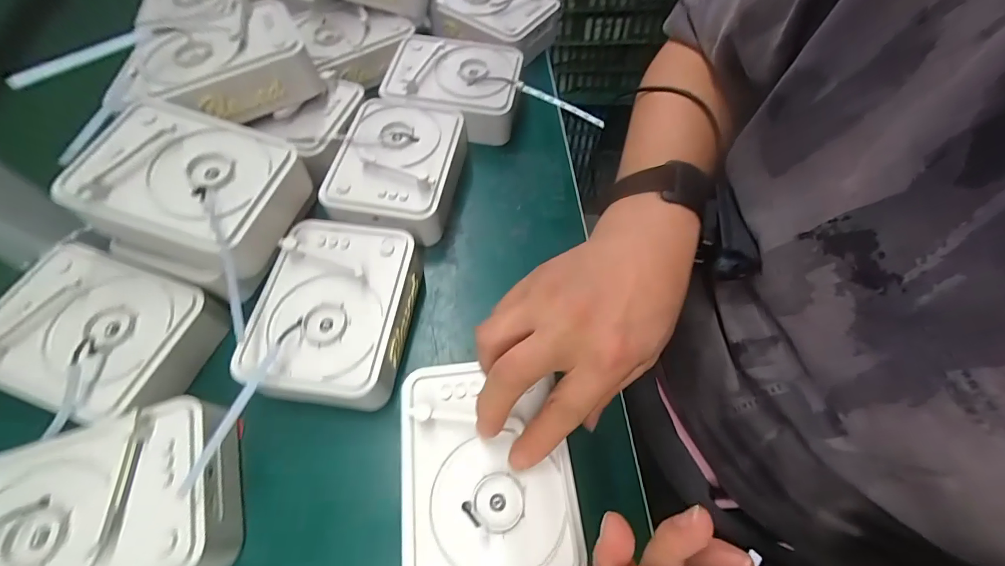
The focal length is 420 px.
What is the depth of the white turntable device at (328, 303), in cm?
30.6
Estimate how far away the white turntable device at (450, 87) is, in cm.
42.1
